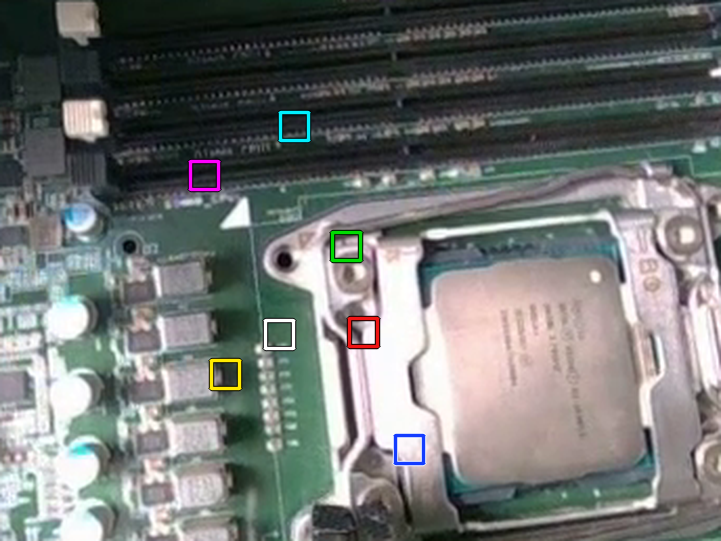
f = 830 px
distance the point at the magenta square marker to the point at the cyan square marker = 2.2 centimeters
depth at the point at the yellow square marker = 17.1 centimeters
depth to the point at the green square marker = 17.0 centimeters
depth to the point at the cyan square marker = 17.4 centimeters
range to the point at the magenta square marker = 17.1 centimeters
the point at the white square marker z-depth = 17.2 centimeters
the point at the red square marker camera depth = 17.0 centimeters
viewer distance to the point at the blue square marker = 16.7 centimeters
